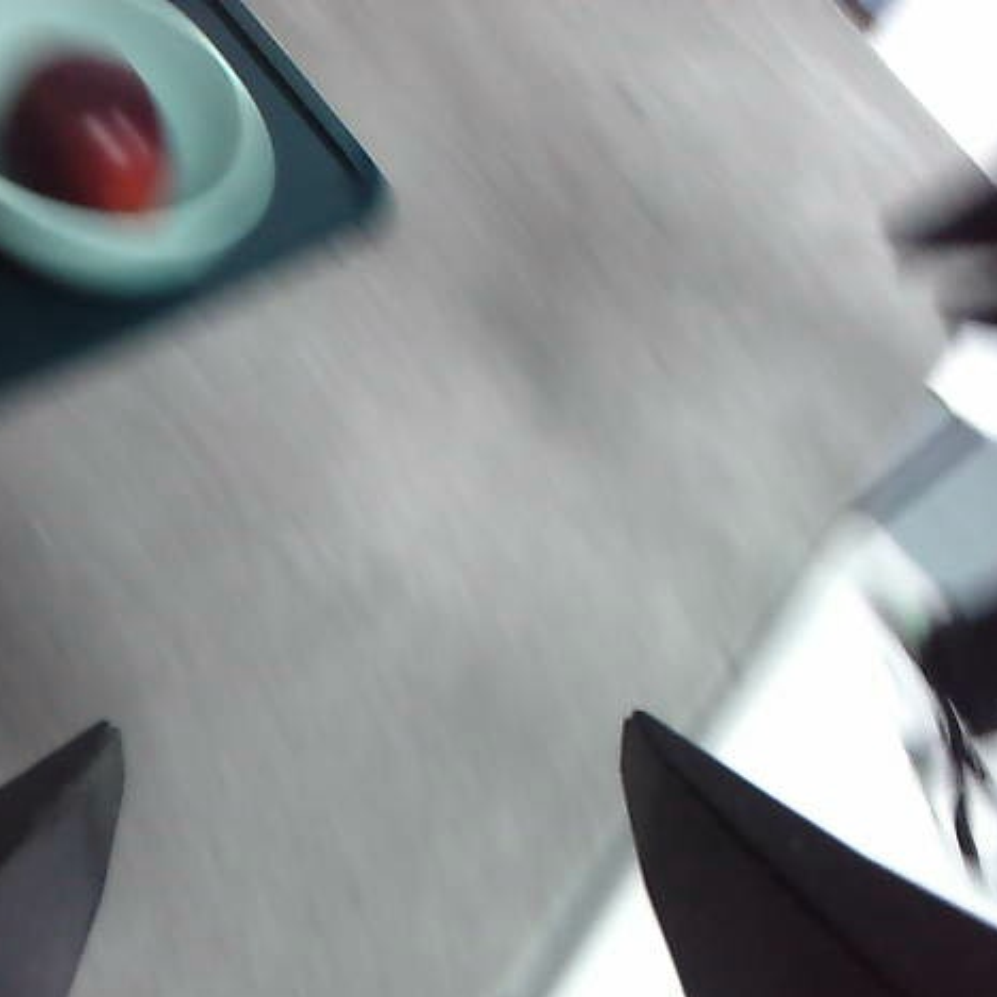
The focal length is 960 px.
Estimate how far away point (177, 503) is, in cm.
34.4
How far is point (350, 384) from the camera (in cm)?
40.4
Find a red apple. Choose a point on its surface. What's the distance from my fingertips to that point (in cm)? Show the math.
Where the fingertips would meet: at (384, 745), depth ≈ 12.3 cm
Red apple: at (84, 143), depth ≈ 32.4 cm
Forward = object depth - fingertip depth = 32.4 - 12.3 = 20.1 cm
Right of the fingertips ≈ -9.8 cm
Down from the fingertips ≈ -15.3 cm
Straight-line distance = √(forward² + right² + down²) = √(20.1² + (-9.8)² + (-15.3)²) = 27.1 cm
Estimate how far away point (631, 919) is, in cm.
35.4
